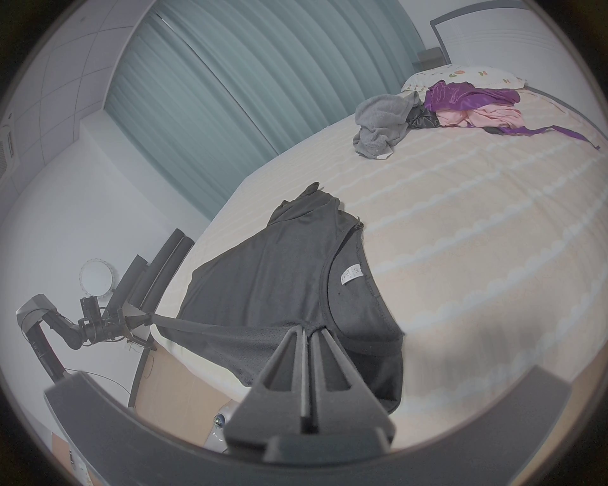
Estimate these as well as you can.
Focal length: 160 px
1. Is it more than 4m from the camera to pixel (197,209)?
No.
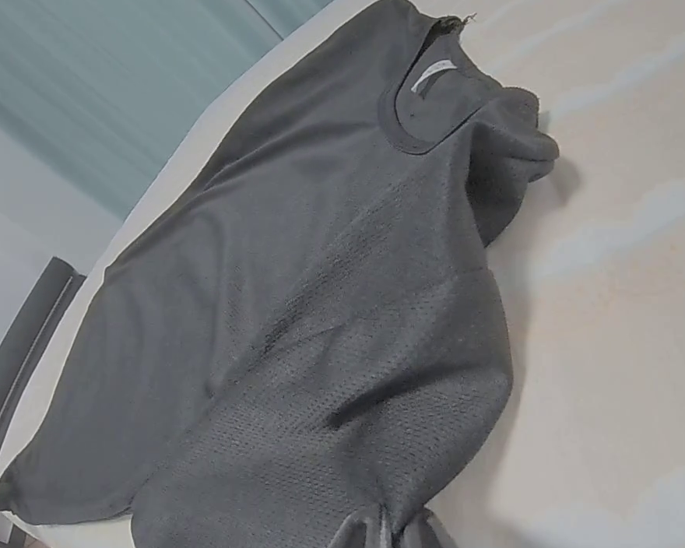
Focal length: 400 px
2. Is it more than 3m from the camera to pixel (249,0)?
No.
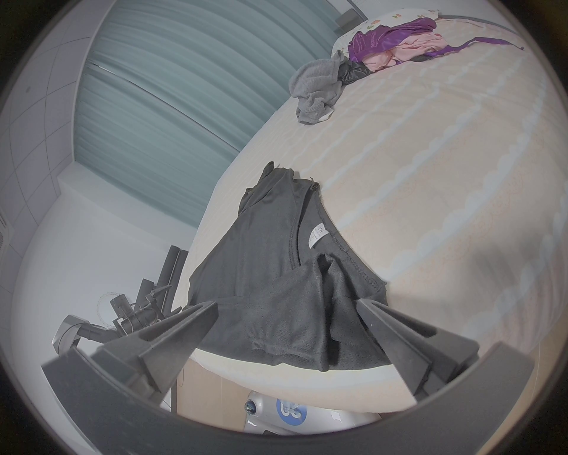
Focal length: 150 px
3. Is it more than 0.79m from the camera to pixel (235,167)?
Yes.
